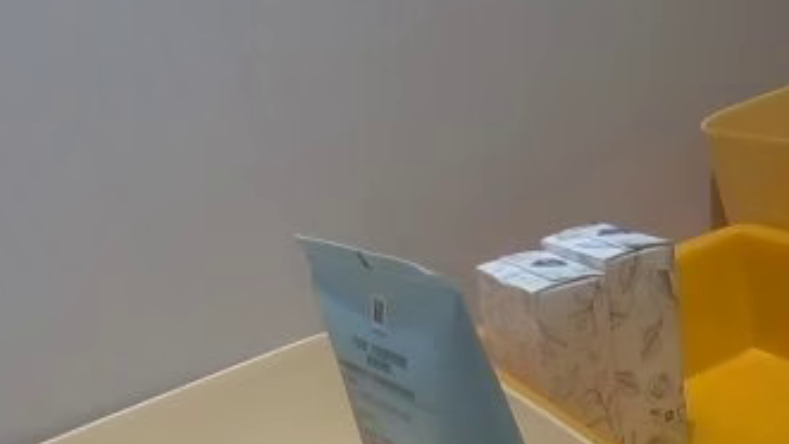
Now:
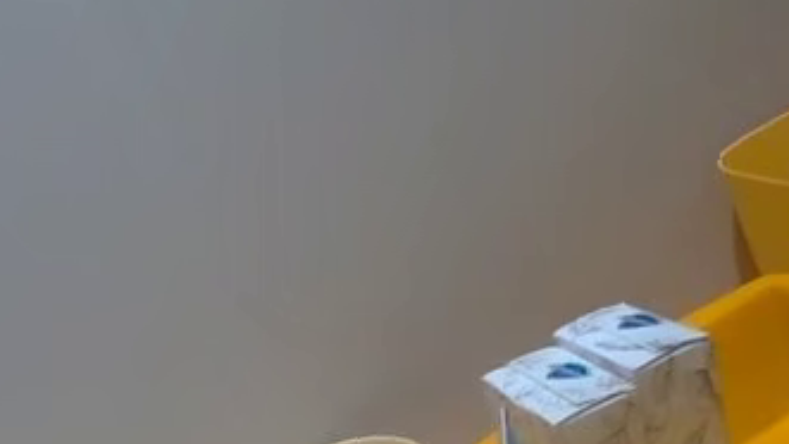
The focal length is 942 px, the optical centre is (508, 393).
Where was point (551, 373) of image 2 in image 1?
[535, 263]
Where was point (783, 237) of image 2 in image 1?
[749, 190]
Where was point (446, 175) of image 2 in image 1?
[461, 103]
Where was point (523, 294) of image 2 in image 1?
[517, 221]
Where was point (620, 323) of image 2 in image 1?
[599, 232]
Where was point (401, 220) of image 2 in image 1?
[417, 137]
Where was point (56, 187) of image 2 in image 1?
[124, 60]
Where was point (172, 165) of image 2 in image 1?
[226, 57]
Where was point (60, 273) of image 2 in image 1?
[118, 136]
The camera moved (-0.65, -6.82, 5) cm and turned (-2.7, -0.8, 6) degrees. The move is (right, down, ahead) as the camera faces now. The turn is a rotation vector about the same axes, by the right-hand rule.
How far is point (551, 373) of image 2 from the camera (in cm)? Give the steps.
Same point in image 1: (535, 263)
Lens distortion: small
With the camera's turn undone = (535, 263) rotated by (2.7, 0.8, -6) degrees = (532, 215)
Parallax in y = 215 - 373 = -158 px
Pixels from centre = 215 - 393 = -178 px
Depth = (focal length * move down - pixels from centre * move ahead) / parallax = (942 * (-6.82) - (-178) * 5) / (-158) = (-6424.44 - (-890)) / (-158) = -5534.44 / (-158) = 35.0 cm
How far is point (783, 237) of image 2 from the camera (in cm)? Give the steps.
Same point in image 1: (749, 190)
Lens distortion: small
With the camera's turn undone = (749, 190) rotated by (2.7, 0.8, -6) degrees = (741, 117)
Parallax in y = 117 - 237 = -120 px
Pixels from centre = 117 - 393 = -276 px
Depth = (focal length * move down - pixels from centre * move ahead) / parallax = (942 * (-6.82) - (-276) * 5) / (-120) = (-6424.44 - (-1380)) / (-120) = -5044.44 / (-120) = 42.0 cm
